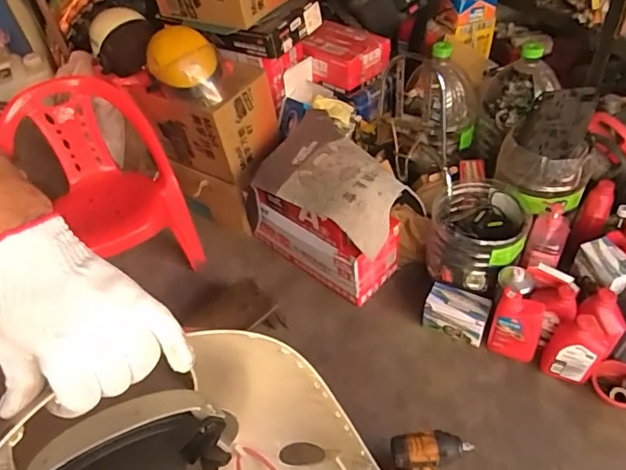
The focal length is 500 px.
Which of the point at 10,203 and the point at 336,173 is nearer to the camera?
the point at 10,203

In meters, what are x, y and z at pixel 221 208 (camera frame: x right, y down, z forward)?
(-0.321, -0.092, 1.755)

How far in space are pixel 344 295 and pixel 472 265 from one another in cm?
40.1

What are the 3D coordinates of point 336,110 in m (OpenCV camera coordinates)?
(0.080, -0.419, 1.685)

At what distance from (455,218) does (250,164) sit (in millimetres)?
674

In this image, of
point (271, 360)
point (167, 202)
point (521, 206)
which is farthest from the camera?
point (167, 202)

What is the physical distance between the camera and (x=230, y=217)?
5.805ft

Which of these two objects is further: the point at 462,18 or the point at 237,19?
the point at 462,18

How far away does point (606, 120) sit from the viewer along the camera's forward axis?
1595 millimetres

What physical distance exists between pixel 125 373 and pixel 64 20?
2.021m

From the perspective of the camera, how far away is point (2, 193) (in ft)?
1.091

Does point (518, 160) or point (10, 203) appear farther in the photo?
point (518, 160)

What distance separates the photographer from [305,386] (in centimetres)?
52.1

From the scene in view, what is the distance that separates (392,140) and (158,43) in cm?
81.4

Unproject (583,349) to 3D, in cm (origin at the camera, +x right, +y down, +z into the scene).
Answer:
(63.9, 27.1, 117.9)

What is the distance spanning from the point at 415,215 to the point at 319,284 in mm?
379

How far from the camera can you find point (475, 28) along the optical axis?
194.3 centimetres

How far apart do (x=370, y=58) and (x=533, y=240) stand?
0.814 meters

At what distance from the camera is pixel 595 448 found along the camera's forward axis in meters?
1.169

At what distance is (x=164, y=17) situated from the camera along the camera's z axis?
1646 millimetres

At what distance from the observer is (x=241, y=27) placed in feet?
4.851

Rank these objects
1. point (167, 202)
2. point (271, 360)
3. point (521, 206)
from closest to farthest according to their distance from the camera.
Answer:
point (271, 360), point (521, 206), point (167, 202)

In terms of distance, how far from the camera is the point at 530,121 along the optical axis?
1.426m
